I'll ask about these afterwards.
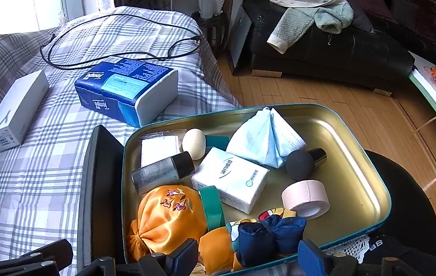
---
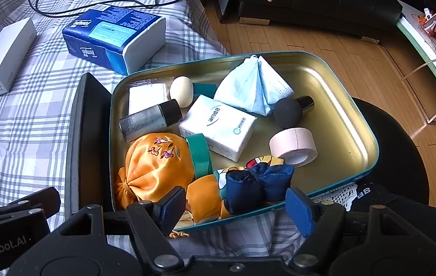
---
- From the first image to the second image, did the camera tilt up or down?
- Down.
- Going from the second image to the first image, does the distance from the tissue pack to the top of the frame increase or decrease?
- Increase.
